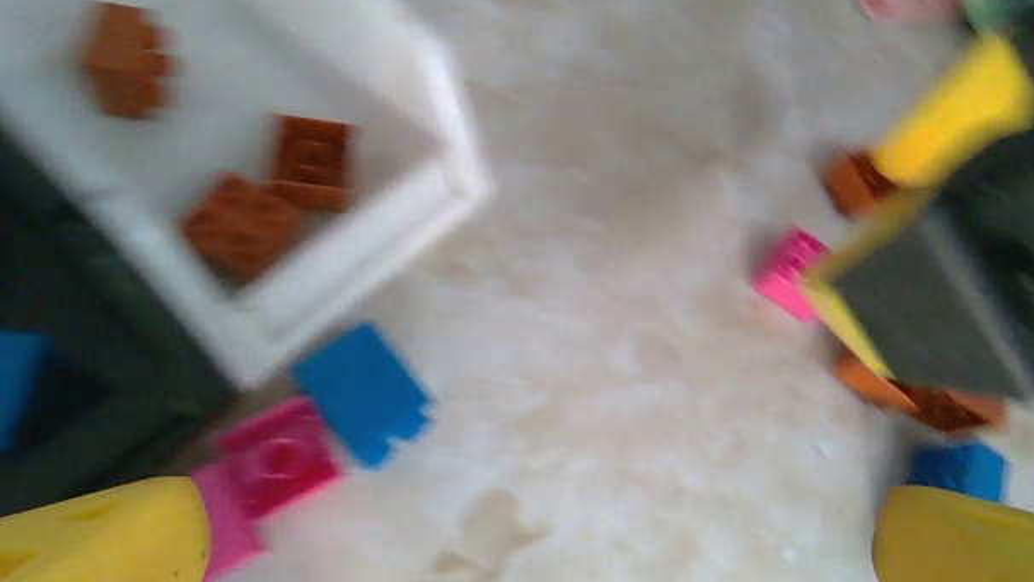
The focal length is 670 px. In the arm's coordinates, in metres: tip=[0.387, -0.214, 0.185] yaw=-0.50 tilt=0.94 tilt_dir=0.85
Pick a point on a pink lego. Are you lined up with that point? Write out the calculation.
Pink lego: pixel (797, 251)
Going straight down, the gripper lands at: (407, 567)
Error right in the image ≈ 0.167 m
Error up in the image ≈ 0.137 m
Image right, in the arm's axes = (cos(yaw), sin(yaw)) = (cos(-0.50), sin(-0.50)) = (0.878, -0.479)
Image up, in the arm's axes = (-sin(yaw), cos(yaw)) = (0.479, 0.878)
Move = error right · image right + error up · image up = 0.167 · (0.878, -0.479) + 0.137 · (0.479, 0.878) = (0.212, 0.040) m
New position = tip + move = (0.387, -0.214) + (0.212, 0.040) = (0.599, -0.174) m
Distance to move = √(0.212² + 0.040²) = 0.216 m
Lined up (within 0.02 m)? 0.216 ≥ 0.02, so no
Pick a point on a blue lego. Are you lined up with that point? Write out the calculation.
Blue lego: pixel (369, 400)
Going straight down, the gripper lands at: (407, 567)
Error right in the image ≈ -0.020 m
Error up in the image ≈ 0.051 m
Image right, in the arm's axes = (cos(yaw), sin(yaw)) = (cos(-0.50), sin(-0.50)) = (0.878, -0.479)
Image up, in the arm's axes = (-sin(yaw), cos(yaw)) = (0.479, 0.878)
Move = error right · image right + error up · image up = -0.020 · (0.878, -0.479) + 0.051 · (0.479, 0.878) = (0.007, 0.054) m
New position = tip + move = (0.387, -0.214) + (0.007, 0.054) = (0.394, -0.160) m
Distance to move = √(0.007² + 0.054²) = 0.054 m
Lined up (within 0.02 m)? 0.054 ≥ 0.02, so no
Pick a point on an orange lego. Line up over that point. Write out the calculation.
Orange lego: pixel (127, 64)
Going straight down, the gripper lands at: (407, 567)
Error right in the image ≈ -0.122 m
Error up in the image ≈ 0.167 m
Image right, in the arm's axes = (cos(yaw), sin(yaw)) = (cos(-0.50), sin(-0.50)) = (0.878, -0.479)
Image up, in the arm's axes = (-sin(yaw), cos(yaw)) = (0.479, 0.878)
Move = error right · image right + error up · image up = -0.122 · (0.878, -0.479) + 0.167 · (0.479, 0.878) = (-0.027, 0.205) m
New position = tip + move = (0.387, -0.214) + (-0.027, 0.205) = (0.360, -0.009) m
Distance to move = √((-0.027)² + 0.205²) = 0.207 m
Lined up before moving (within 0.02 m)? 0.207 ≥ 0.02, so no
